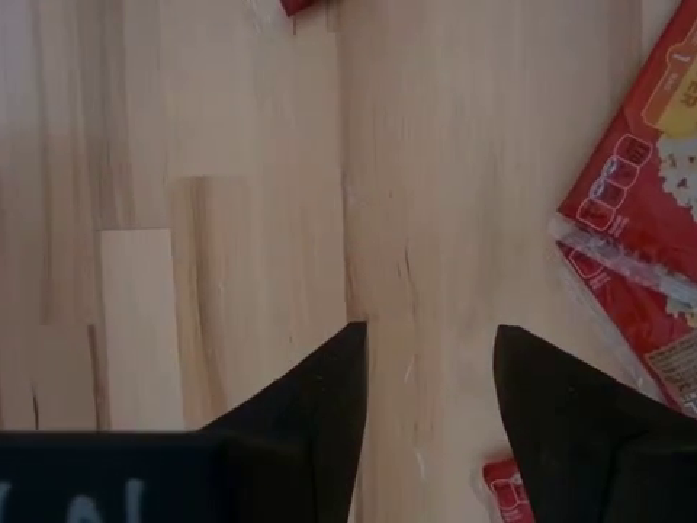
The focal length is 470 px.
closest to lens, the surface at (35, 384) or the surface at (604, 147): surface at (604, 147)
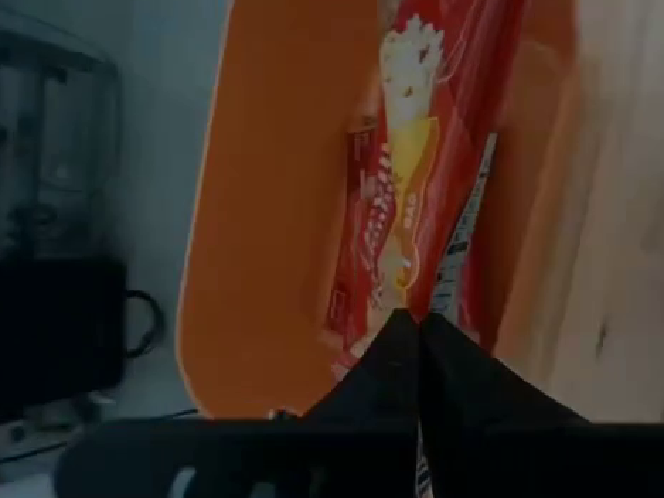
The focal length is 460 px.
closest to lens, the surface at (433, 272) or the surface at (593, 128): surface at (433, 272)
